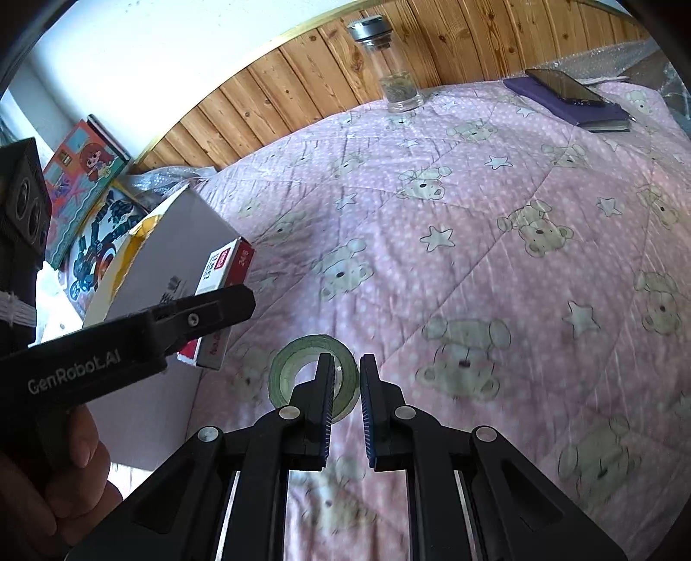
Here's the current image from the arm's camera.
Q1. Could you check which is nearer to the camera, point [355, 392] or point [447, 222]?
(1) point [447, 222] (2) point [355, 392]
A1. 2

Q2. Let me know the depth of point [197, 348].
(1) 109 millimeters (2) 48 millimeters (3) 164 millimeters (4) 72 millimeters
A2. 1

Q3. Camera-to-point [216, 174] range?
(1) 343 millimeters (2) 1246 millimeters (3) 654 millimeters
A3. 3

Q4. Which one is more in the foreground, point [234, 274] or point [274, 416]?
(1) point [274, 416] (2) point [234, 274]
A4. 1

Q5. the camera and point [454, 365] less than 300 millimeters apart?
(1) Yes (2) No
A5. 1

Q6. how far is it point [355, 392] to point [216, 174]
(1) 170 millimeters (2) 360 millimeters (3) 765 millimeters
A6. 3

